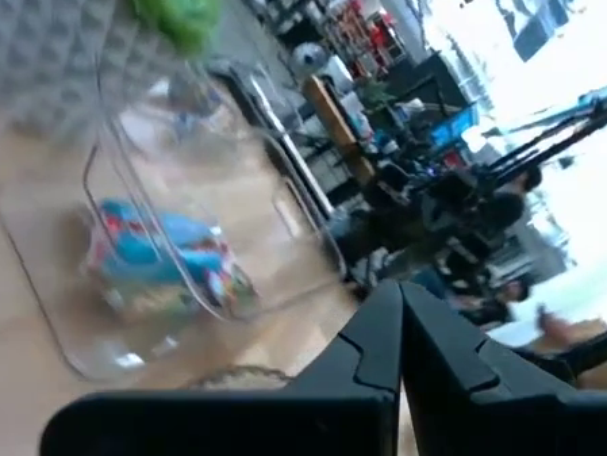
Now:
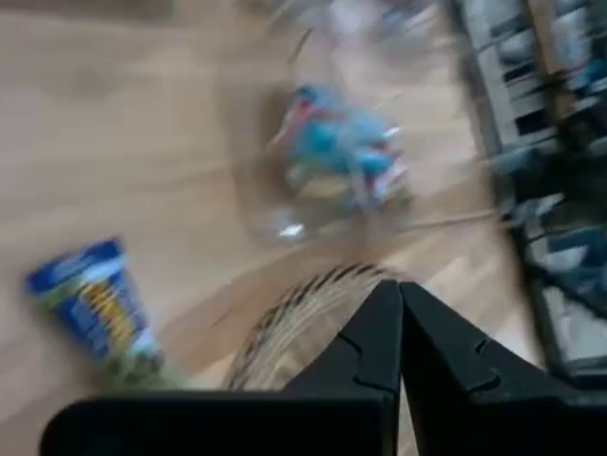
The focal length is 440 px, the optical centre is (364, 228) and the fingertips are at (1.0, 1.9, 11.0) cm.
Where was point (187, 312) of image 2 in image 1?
out of view
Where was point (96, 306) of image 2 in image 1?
out of view
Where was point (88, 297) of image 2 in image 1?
out of view
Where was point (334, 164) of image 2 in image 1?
[160, 273]
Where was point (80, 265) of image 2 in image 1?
out of view
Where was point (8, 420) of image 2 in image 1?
out of view
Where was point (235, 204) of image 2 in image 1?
[51, 348]
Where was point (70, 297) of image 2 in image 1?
out of view
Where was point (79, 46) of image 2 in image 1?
out of view
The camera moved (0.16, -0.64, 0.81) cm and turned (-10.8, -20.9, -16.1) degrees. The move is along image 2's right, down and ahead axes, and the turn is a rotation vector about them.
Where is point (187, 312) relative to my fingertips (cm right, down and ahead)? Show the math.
Same point in image 1: out of view, so can't triangulate
Depth by eye ≈ 25.3 cm
Right of the camera = (x - centre x) * depth / focal length = (187 - 364) * 25.3 / 440 = -10.2 cm
Down from the camera = (y - centre y) * depth / focal length = (312 - 228) * 25.3 / 440 = 4.8 cm
From the fingertips = (right, down, depth) - fingertips = (-10.2, 4.8, 25.3) - (1.0, 1.9, 11.0) = (-11.2, 2.9, 14.3) cm
Between the fingers? no
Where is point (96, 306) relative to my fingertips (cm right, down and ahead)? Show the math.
Same point in image 1: out of view, so can't triangulate
Depth by eye ≈ 20.2 cm
Right of the camera ≈ -12.5 cm
Down from the camera ≈ 3.6 cm
From the fingertips = (right, down, depth) - fingertips = (-12.5, 3.6, 20.2) - (1.0, 1.9, 11.0) = (-13.5, 1.7, 9.2) cm
Between the fingers? no
